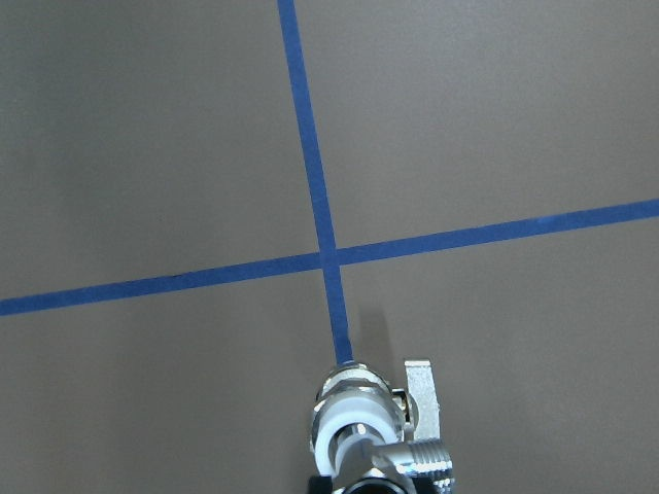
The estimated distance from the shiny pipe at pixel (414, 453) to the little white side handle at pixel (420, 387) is 7 centimeters.
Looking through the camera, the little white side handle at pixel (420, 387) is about 23 centimeters away.
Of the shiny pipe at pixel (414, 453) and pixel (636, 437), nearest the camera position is the shiny pipe at pixel (414, 453).
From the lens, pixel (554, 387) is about 27 centimeters away.
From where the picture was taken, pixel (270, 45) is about 29 centimeters away.
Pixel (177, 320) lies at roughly 29 centimeters from the camera.
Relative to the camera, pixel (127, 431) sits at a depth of 29 centimeters.
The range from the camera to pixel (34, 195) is 30 centimeters.
